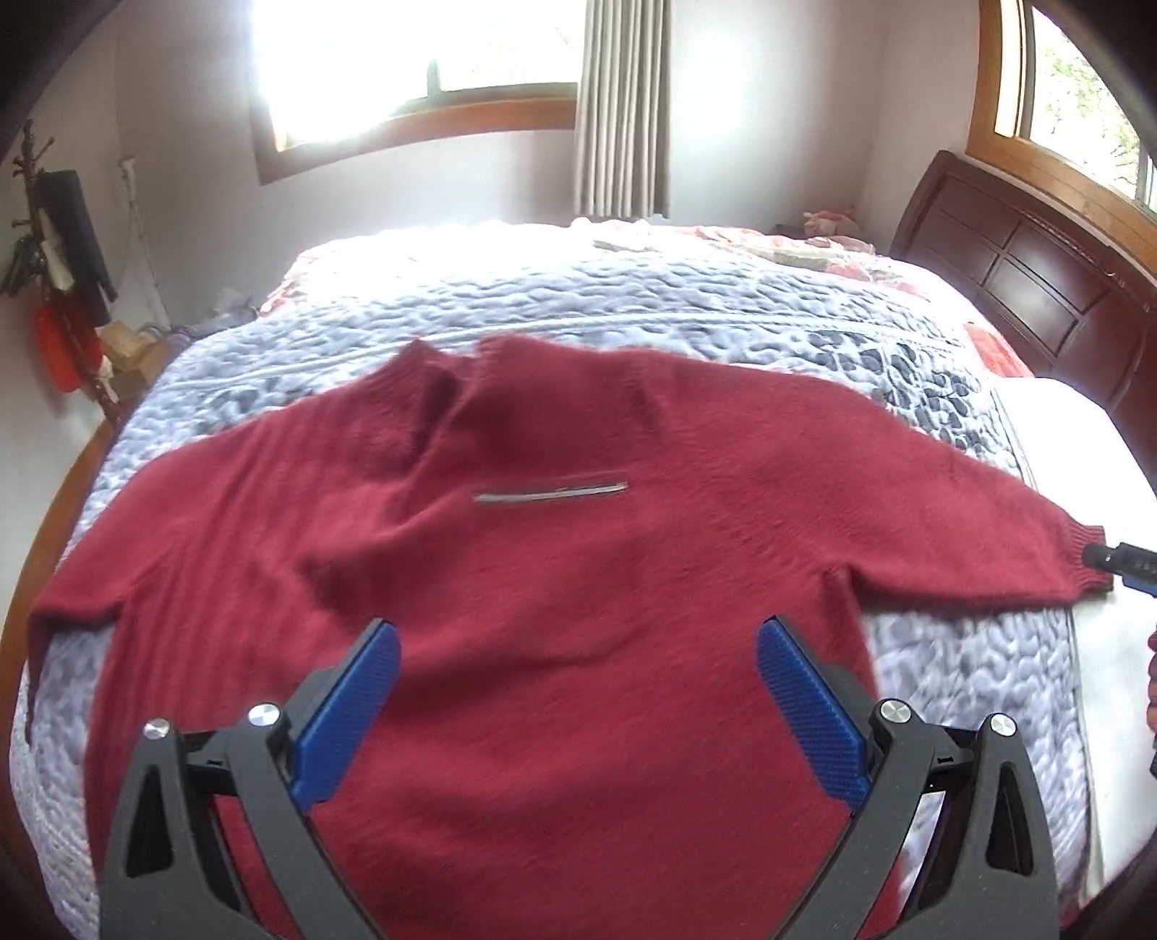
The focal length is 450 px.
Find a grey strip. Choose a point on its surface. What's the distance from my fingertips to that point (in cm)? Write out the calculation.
Where the fingertips would meet: pixel (576, 607), depth ~ 13.1 cm
Grey strip: pixel (612, 487), depth ~ 25.2 cm
Ahead = object depth - fingertip depth = 25.2 - 13.1 = 12.1 cm
Right of the fingertips ~ 2.0 cm
Down from the fingertips ~ -3.7 cm
Straight-line distance = sqrt(ahead**2 + right**2 + down**2) = sqrt(12.1**2 + 2.0**2 + (-3.7)**2) = 12.8 cm
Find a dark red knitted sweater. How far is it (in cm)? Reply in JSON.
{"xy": [580, 758], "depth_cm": 16.6}
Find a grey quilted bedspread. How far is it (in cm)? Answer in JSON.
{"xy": [716, 305], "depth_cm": 33.8}
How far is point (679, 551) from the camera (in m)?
0.225
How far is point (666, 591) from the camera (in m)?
0.214
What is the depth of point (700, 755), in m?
0.162
